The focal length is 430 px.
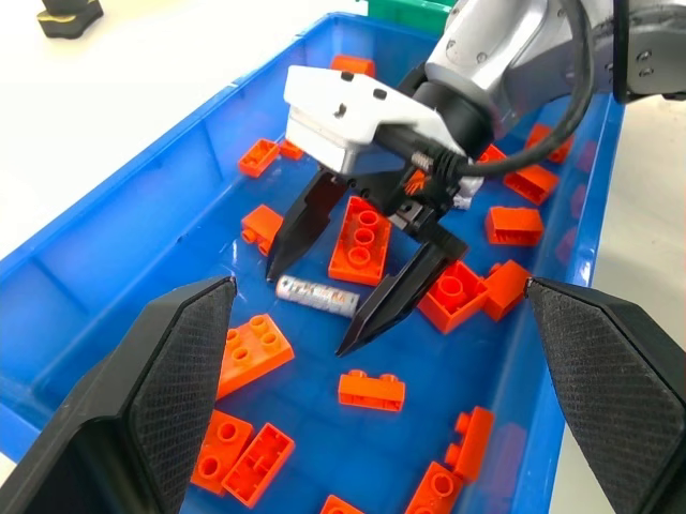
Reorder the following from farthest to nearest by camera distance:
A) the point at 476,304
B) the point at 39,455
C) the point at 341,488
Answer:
the point at 476,304
the point at 341,488
the point at 39,455

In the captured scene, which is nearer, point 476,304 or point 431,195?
point 431,195

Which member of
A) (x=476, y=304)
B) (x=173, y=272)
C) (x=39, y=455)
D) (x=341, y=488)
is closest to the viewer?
(x=39, y=455)

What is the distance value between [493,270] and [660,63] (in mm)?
118

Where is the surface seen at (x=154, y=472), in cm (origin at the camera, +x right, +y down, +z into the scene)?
(-2.8, 3.1, 6.1)

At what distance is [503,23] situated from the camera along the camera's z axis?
174 mm

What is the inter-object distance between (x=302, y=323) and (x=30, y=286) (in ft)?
0.415

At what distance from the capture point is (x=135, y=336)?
0.067 metres

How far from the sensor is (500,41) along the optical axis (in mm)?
176

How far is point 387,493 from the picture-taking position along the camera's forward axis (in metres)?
0.174

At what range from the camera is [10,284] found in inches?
6.89

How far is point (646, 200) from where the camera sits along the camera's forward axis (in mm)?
293

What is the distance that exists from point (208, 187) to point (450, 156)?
17.2cm

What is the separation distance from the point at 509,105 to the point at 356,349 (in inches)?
5.47

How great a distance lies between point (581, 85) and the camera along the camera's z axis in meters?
0.141

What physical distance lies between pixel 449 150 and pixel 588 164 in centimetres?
12.4

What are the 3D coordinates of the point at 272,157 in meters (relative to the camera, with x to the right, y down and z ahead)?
(-0.050, -0.073, 0.295)

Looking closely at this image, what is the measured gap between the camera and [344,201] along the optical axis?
27.8cm

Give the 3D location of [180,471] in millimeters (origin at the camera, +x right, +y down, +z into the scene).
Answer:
(-27, 35, 68)

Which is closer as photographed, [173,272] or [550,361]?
[550,361]

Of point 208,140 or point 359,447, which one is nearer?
point 359,447

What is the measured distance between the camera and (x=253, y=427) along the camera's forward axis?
0.623ft

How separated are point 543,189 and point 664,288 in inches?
3.61
